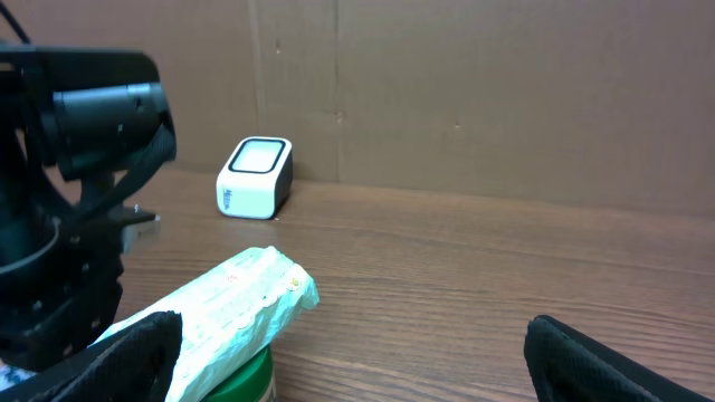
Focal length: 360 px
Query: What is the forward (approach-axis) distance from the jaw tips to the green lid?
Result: 5.9 centimeters
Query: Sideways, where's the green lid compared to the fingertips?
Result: 5.4 centimeters to the left
